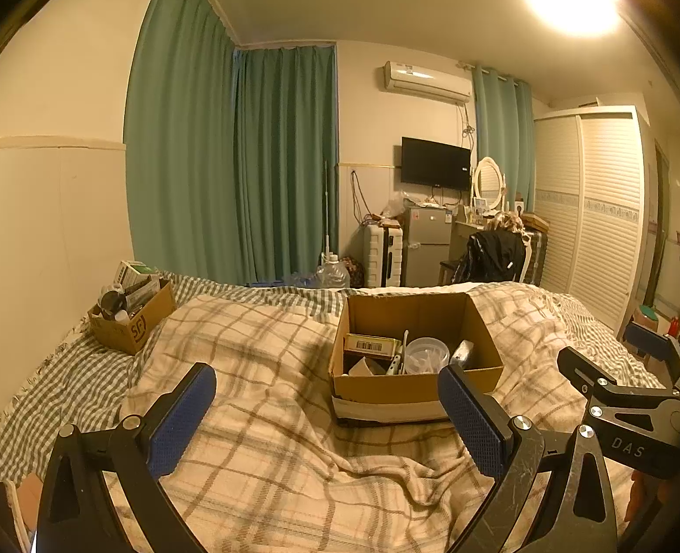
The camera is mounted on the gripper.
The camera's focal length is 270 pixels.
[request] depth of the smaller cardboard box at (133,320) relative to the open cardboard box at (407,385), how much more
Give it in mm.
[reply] 164
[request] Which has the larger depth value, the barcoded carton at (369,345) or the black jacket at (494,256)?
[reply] black jacket
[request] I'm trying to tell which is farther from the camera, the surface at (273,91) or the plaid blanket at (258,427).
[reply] surface at (273,91)
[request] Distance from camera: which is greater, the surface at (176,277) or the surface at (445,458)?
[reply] surface at (176,277)
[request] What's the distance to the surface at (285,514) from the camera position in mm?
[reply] 144
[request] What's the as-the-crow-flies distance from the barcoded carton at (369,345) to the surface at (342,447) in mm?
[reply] 149
